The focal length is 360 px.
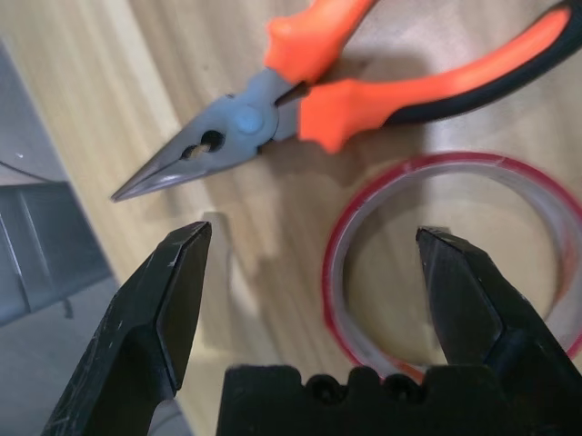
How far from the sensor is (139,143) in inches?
5.44

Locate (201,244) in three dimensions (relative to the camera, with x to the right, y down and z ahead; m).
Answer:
(-0.026, 0.009, 0.115)

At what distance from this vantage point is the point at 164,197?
141mm

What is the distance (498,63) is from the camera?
0.103m

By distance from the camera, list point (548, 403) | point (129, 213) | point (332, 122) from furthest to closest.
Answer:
1. point (129, 213)
2. point (332, 122)
3. point (548, 403)

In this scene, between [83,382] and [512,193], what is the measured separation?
12.7 cm

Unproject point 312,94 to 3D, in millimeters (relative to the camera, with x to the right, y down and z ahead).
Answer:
(8, -38, 113)

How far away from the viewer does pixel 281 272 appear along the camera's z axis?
0.138 metres

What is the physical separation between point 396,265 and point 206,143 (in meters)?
0.081

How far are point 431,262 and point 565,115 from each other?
59mm

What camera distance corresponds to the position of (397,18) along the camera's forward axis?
0.112 meters

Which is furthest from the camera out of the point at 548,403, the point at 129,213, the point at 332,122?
the point at 129,213

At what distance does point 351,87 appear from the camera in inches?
4.24

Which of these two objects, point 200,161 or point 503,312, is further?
point 200,161

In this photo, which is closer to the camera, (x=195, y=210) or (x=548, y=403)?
(x=548, y=403)

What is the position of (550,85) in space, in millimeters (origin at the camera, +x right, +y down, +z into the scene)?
(79, -39, 108)

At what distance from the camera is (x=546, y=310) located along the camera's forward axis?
0.123m

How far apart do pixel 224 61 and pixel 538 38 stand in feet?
0.311

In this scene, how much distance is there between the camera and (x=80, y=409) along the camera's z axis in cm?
6.0

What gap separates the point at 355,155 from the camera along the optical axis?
0.407 ft

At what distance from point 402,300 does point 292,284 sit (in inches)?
1.61

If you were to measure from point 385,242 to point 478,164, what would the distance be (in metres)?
0.039
